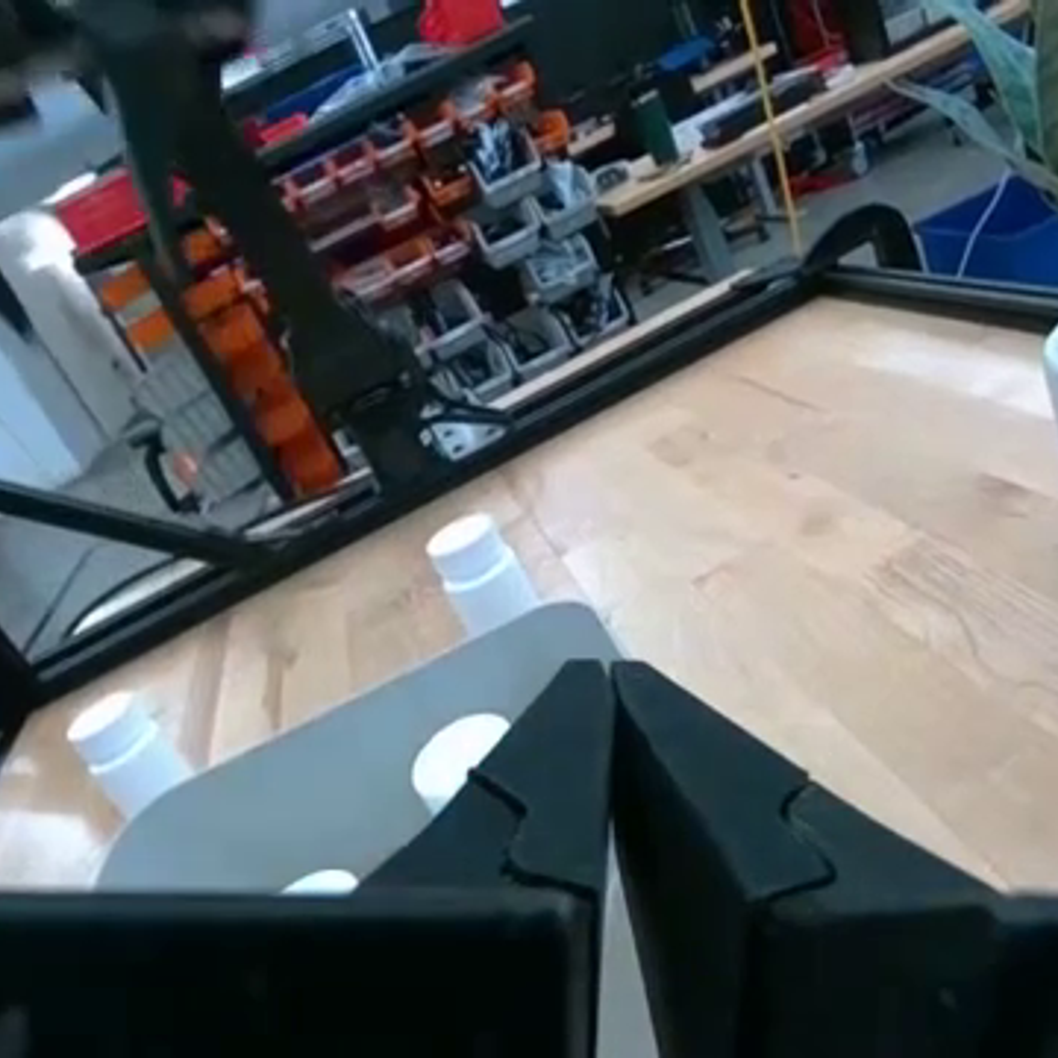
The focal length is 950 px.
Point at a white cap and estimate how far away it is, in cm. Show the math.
Position in the image: (465, 548)
Opposite edges: (435, 566), (496, 532)
Size in pixels = sqrt((496 - 435)^2 + (566 - 532)^2) = 70 px
Actual size: about 3.5 cm
Depth = focal length * actual size / size in pixels = 950 * 3.5 / 70 = 47.5 cm
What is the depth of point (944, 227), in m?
3.017
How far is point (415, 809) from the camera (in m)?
0.355
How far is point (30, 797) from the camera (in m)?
0.616
